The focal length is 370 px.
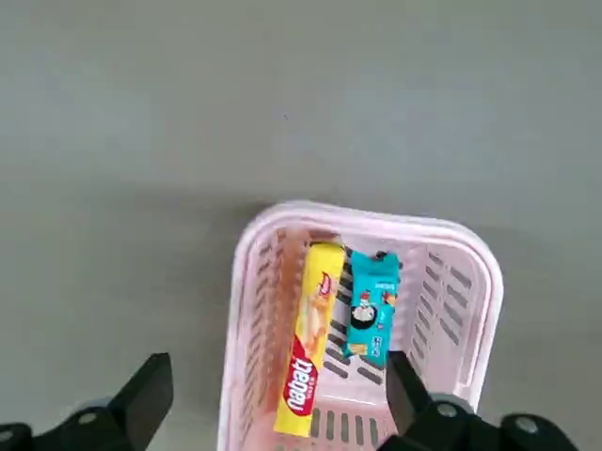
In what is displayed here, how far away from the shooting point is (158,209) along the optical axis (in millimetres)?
435

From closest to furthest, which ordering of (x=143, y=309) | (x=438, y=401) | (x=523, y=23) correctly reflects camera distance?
(x=438, y=401) < (x=523, y=23) < (x=143, y=309)

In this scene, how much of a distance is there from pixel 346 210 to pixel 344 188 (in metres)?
0.15

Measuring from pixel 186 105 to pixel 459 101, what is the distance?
0.984 ft

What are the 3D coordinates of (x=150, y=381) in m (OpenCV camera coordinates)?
(-0.051, 0.052, 0.121)

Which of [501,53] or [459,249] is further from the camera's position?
[501,53]

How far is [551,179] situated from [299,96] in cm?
28.7

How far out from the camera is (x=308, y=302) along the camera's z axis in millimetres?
334

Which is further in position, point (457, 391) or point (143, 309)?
point (143, 309)

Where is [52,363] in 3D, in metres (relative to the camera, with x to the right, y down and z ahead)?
(-0.333, 0.181, 0.480)

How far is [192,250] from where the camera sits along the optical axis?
439 mm

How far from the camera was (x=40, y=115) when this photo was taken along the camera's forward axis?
43.0 cm

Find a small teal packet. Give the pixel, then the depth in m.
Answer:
(371, 306), 0.390 m

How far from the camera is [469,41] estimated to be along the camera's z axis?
37.5 centimetres

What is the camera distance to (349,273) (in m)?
0.42

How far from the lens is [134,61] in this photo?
0.41m

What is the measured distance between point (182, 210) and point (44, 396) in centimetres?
32.7

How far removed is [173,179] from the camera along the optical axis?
42.8cm

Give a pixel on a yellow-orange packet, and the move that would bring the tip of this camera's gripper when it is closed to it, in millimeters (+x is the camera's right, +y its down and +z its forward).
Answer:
[308, 352], offset (15, 63, 185)
